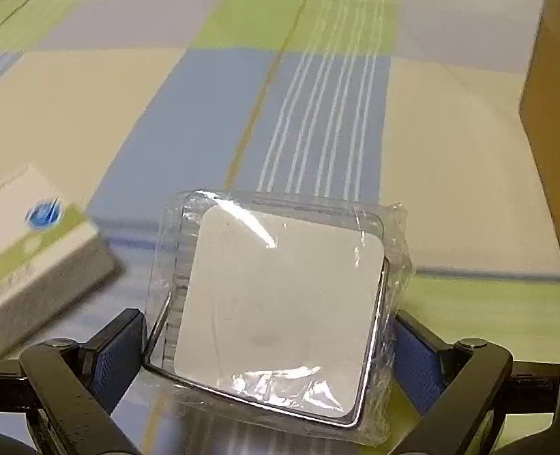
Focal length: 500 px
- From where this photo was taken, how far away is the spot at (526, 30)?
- Around 35.9 centimeters.
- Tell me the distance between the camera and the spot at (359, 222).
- Roughly 13.6 centimeters.
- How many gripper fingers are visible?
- Two
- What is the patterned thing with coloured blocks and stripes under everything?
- It is a cloth covering the surface, like a tablecloth or bedspread.
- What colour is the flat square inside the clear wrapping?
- White
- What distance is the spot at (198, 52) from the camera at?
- It's about 34.5 centimeters away.
